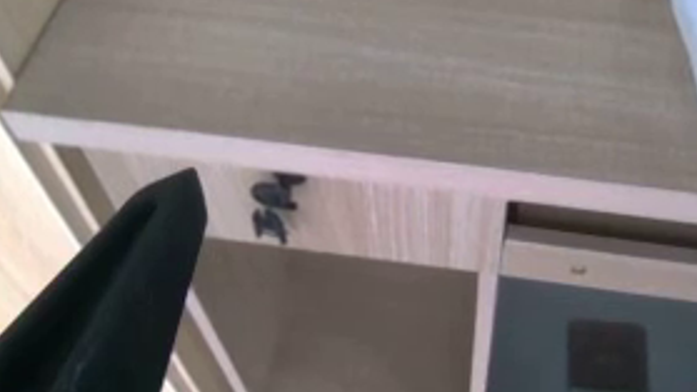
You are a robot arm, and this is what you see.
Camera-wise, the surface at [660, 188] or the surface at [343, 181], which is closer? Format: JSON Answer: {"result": "surface at [660, 188]"}
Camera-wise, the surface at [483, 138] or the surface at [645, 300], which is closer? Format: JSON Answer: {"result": "surface at [483, 138]"}
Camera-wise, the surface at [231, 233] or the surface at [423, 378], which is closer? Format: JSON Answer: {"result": "surface at [231, 233]"}
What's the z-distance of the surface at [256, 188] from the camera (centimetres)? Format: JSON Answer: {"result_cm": 52.8}
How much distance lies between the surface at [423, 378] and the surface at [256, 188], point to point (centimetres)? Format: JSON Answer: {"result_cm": 53.6}
